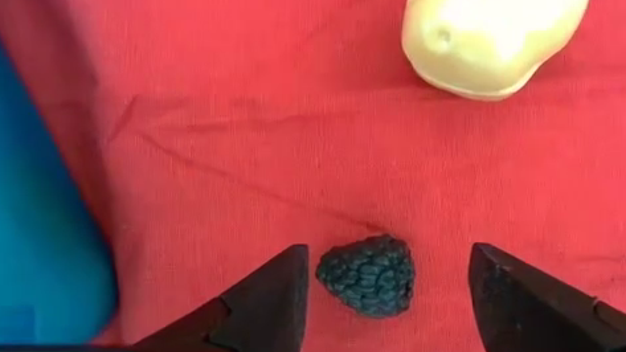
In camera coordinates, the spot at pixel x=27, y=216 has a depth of 0.113 m.
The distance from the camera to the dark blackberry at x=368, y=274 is 0.115 m.
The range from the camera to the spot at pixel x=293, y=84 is 0.138 m.
